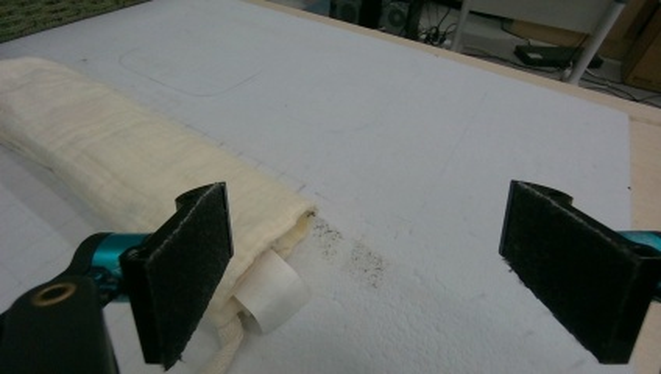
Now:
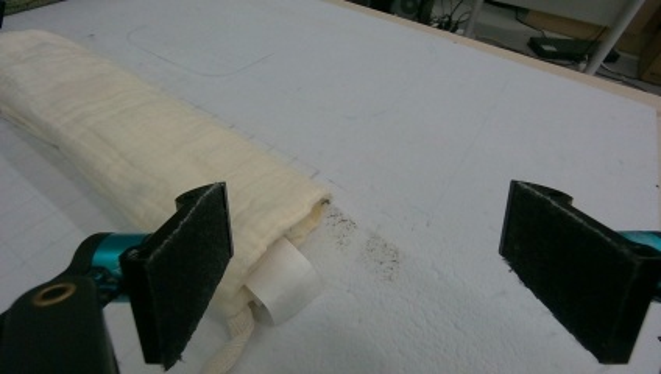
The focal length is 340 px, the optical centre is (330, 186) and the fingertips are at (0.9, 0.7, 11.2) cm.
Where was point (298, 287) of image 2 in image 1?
[285, 297]
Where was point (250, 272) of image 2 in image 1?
[238, 283]
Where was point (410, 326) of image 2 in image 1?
[394, 330]
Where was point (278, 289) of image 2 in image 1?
[266, 299]
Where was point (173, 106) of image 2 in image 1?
[164, 127]
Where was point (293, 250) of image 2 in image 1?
[280, 261]
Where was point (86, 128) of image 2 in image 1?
[80, 150]
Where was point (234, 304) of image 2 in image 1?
[224, 315]
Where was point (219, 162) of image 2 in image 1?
[208, 179]
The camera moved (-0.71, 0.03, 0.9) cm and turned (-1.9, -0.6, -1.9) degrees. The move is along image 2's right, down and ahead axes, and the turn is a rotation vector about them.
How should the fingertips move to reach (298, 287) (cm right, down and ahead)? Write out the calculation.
In image 1: (285, 297)
Lens distortion: small
With the camera's turn undone = (285, 297) rotated by (1.9, 0.6, 1.9) degrees = (286, 283)
Shift in x = 286 - 298 = -12 px
Pixels from centre = 286 - 330 = -44 px
Depth = (focal length * move right - pixels from centre * move ahead) / shift = (340 * (-0.71) - (-44) * 0.9) / (-12) = (-241.4 - (-39.6)) / (-12) = -201.8 / (-12) = 16.8 cm
Right of the camera = (x - centre x) * depth / focal length = (298 - 330) * 16.8 / 340 = -1.6 cm
Down from the camera = (y - centre y) * depth / focal length = (287 - 186) * 16.8 / 340 = 5.0 cm
From the fingertips = (right, down, depth) - fingertips = (-1.6, 5.0, 16.8) - (0.9, 0.7, 11.2) = (-2.5, 4.3, 5.6) cm
Is that point where the fingertips would close? no
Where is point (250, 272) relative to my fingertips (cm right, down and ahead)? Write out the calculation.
In image 1: (238, 283)
Lens distortion: small
With the camera's turn undone = (238, 283) rotated by (1.9, 0.6, 1.9) degrees = (240, 268)
Shift in x = 240 - 250 = -10 px
Pixels from centre = 240 - 330 = -90 px
Depth = (focal length * move right - pixels from centre * move ahead) / shift = (340 * (-0.71) - (-90) * 0.9) / (-10) = (-241.4 - (-81)) / (-10) = -160.4 / (-10) = 16.0 cm
Right of the camera = (x - centre x) * depth / focal length = (250 - 330) * 16.0 / 340 = -3.8 cm
Down from the camera = (y - centre y) * depth / focal length = (272 - 186) * 16.0 / 340 = 4.0 cm
From the fingertips = (right, down, depth) - fingertips = (-3.8, 4.0, 16.0) - (0.9, 0.7, 11.2) = (-4.7, 3.3, 4.8) cm
Is that point where the fingertips would close? no
